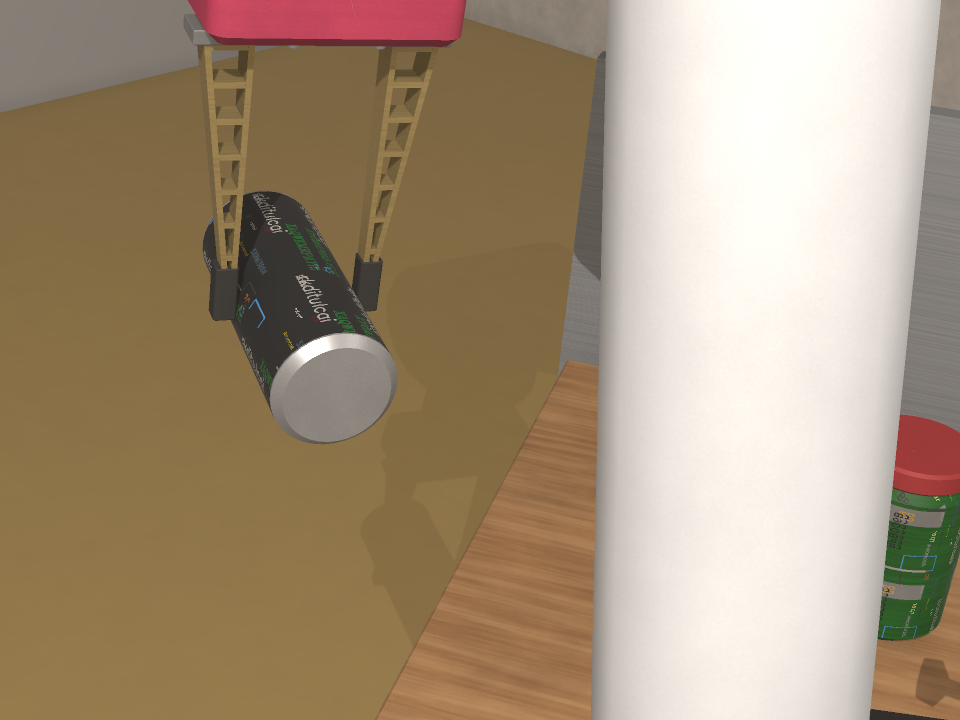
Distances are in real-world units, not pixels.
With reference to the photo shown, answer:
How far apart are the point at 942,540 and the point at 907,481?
0.048 m

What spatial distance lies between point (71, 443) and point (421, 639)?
1504mm

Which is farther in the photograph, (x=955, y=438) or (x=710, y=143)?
(x=955, y=438)

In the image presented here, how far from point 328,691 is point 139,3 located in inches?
92.98

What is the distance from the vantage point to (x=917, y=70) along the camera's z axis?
0.354 meters

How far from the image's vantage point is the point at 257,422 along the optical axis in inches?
94.06

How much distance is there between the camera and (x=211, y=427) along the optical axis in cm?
236.4

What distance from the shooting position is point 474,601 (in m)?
0.945

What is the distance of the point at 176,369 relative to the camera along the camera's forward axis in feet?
8.257

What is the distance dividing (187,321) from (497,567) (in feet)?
5.862

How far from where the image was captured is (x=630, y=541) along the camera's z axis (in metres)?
0.401

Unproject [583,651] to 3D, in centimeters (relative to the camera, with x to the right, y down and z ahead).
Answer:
(6.3, 17.8, 91.0)

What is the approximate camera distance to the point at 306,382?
23.10 inches

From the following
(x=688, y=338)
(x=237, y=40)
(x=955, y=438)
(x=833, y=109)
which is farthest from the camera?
(x=955, y=438)

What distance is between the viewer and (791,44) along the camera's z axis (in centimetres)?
33.7

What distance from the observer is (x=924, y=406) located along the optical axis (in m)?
1.193

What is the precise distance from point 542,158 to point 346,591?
5.715 ft

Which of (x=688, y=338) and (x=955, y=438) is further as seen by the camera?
(x=955, y=438)

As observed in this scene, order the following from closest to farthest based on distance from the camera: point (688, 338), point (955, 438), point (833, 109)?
1. point (833, 109)
2. point (688, 338)
3. point (955, 438)

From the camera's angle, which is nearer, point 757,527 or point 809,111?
point 809,111

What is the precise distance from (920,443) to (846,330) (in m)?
0.583

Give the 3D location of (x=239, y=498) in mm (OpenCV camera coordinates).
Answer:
(-354, 204, 2198)

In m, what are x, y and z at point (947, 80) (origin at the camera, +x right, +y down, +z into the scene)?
(1.138, -0.681, 3.639)
